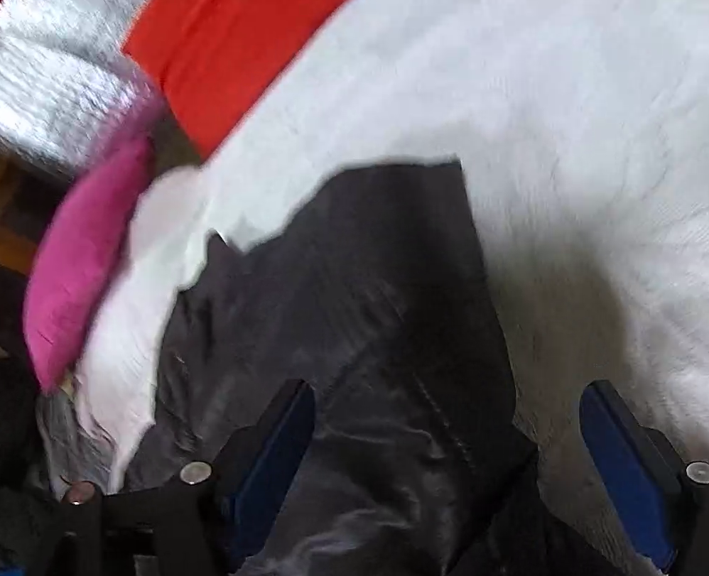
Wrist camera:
### I'm trying to tell which is farther from the camera, pixel (71, 187) or pixel (479, 20).
[A] pixel (479, 20) [B] pixel (71, 187)
B

### Work out whether pixel (109, 397) or pixel (706, 293) is the more distant one.
[A] pixel (109, 397) [B] pixel (706, 293)
A

### what depth is pixel (361, 69) at
[A] 152 mm [B] 294 mm [C] 41 mm [D] 79 mm
B

### In this picture, how far from the camera is pixel (445, 371)?
[A] 29 mm [B] 58 mm [C] 115 mm [D] 15 mm
C

### What's the distance from my viewpoint to pixel (680, 405)?
[A] 144 mm [B] 83 mm [C] 48 mm
B

### What's the as-the-crow-flies distance from pixel (109, 397) to pixel (71, 187)?
[A] 1065 mm [B] 563 mm [C] 2015 mm [D] 3809 mm
B

